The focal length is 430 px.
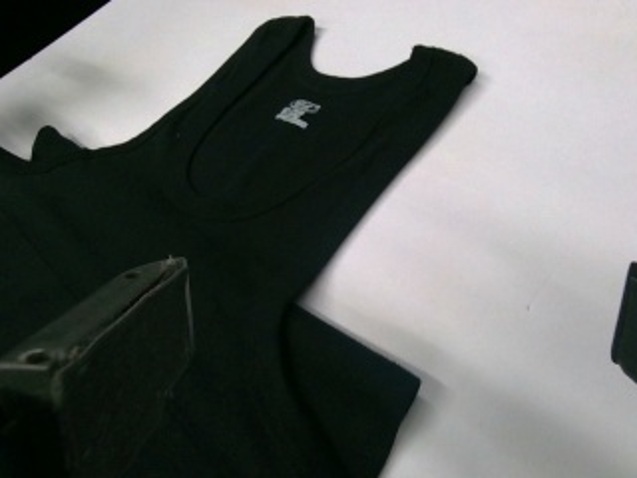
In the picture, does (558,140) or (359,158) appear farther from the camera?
(359,158)

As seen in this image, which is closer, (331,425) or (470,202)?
(331,425)

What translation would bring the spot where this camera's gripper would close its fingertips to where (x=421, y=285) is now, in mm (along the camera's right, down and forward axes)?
(30, 16, 93)

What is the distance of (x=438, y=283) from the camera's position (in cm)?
20.1

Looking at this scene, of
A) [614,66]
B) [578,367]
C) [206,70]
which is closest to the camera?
[578,367]

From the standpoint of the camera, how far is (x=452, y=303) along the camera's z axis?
193 millimetres

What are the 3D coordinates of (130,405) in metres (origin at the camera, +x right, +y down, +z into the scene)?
(-0.029, 0.026, 0.070)

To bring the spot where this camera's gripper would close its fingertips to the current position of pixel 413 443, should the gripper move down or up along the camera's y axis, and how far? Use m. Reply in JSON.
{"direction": "down", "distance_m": 0.074}

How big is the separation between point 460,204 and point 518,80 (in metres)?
0.100

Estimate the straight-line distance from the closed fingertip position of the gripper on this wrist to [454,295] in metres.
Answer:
0.097

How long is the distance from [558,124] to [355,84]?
0.136 m

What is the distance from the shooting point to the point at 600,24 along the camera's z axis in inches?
10.25

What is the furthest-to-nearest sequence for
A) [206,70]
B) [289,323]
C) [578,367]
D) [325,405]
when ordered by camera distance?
[206,70] > [289,323] > [325,405] > [578,367]

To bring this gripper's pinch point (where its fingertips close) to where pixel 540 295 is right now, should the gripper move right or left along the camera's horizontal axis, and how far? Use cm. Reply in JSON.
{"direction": "right", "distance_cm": 7.8}

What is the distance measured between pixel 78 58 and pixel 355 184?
1.318ft

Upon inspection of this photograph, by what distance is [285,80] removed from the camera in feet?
1.092

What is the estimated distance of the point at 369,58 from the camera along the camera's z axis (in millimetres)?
319

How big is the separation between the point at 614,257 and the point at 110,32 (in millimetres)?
542

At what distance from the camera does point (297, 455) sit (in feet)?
0.582

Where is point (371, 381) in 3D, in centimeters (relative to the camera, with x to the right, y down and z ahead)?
(2.3, 6.1, 18.3)

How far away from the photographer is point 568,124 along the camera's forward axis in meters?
0.226

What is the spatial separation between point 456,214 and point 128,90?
0.334m

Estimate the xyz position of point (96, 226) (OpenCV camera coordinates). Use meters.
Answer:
(-0.148, -0.009, 0.304)

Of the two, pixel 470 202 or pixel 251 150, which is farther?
pixel 251 150

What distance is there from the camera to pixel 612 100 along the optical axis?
0.225 meters

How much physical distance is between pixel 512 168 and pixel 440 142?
0.149 feet

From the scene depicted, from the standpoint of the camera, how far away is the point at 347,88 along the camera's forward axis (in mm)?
301
